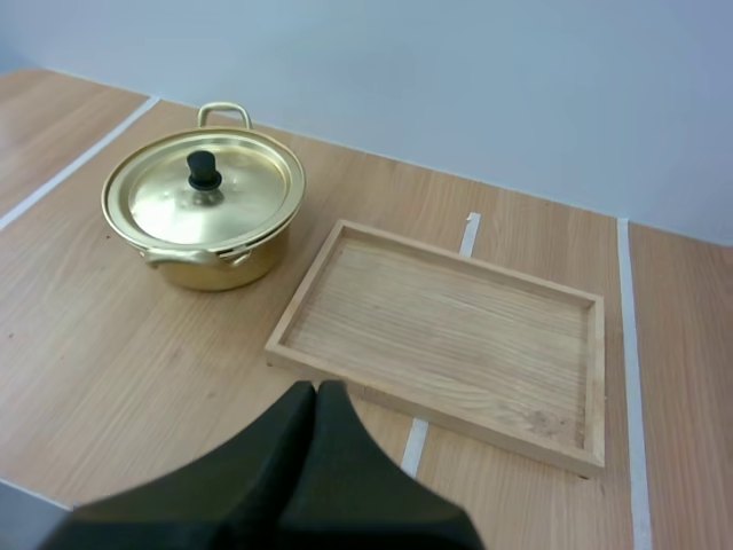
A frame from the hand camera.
depth of the point at (x=415, y=204)
(A) 49.8 cm
(B) 6.8 cm
(C) 25.6 cm
(D) 13.2 cm
A
So how far away from us is the wooden tray at (x=447, y=332) in this picture?
(A) 69.5 cm
(B) 38.3 cm
B
distance camera the point at (x=420, y=448)
(A) 17.3 cm
(B) 32.8 cm
B
Is the camera more than 50 cm away from the pot at (x=204, y=209)?
(A) Yes
(B) No
B
What distance separates the point at (x=526, y=83) from the camera?
(A) 70.5 cm
(B) 43.3 cm
(C) 114.8 cm
(D) 187.0 cm
B
Tell me by how much the point at (x=387, y=181) is farther from the camera than the point at (x=206, y=174).
(A) 8.2 cm
(B) 15.0 cm
B
Report the depth value at the point at (x=523, y=243).
(A) 47.2 cm
(B) 17.5 cm
(C) 10.7 cm
(D) 28.8 cm
A
Judge whether the point at (x=699, y=37) lies more than 74 cm away from the camera.
(A) Yes
(B) No
B
